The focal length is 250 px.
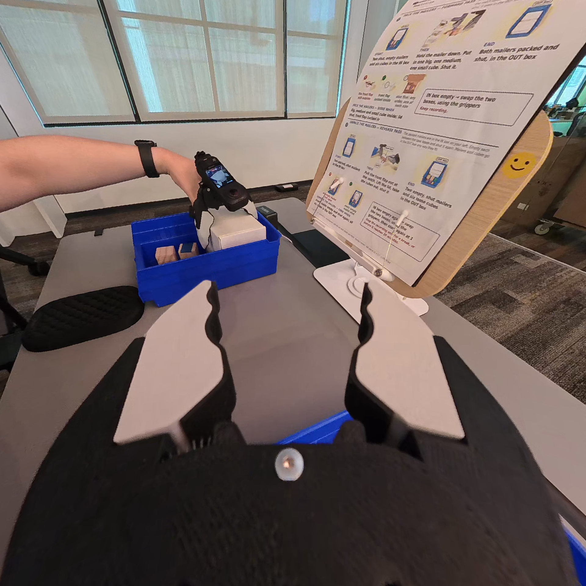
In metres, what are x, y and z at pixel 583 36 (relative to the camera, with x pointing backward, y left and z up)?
(-0.216, -0.255, 0.226)

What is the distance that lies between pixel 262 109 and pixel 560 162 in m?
2.891

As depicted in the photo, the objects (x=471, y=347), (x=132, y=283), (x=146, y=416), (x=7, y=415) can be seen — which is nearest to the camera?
(x=146, y=416)

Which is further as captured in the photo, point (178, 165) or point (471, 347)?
point (178, 165)

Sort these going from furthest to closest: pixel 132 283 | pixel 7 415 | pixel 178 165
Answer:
pixel 132 283 > pixel 178 165 > pixel 7 415

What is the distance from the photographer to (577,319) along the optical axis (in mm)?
1512

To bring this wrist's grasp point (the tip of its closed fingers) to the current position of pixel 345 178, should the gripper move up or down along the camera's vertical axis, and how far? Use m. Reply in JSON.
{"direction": "up", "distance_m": 0.200}

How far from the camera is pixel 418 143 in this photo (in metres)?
0.331

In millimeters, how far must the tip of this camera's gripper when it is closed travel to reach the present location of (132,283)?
547

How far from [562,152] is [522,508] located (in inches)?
131.48

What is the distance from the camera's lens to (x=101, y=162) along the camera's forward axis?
428mm

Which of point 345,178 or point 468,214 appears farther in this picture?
point 345,178

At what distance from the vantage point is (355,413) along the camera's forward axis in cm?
7.5

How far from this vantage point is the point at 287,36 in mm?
2478

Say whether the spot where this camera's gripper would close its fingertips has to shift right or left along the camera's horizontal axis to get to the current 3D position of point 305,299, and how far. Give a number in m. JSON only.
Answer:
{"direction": "right", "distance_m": 0.028}

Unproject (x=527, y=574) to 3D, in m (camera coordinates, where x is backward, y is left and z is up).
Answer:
(-0.040, -0.038, -0.046)

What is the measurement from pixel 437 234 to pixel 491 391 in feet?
0.862

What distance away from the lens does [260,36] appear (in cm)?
238.3

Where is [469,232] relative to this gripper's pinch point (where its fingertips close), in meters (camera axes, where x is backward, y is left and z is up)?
(-0.142, -0.208, 0.064)

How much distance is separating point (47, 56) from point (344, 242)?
9.776ft

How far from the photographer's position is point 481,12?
287 mm

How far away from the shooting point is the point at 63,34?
73.21 inches

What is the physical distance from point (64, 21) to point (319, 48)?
2236mm

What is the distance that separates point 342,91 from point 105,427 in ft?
12.728

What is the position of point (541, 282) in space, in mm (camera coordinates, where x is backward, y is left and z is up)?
(-1785, -1802, 74)

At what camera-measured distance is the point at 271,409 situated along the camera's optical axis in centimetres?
34.9

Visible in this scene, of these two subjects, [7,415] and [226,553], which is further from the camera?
[7,415]
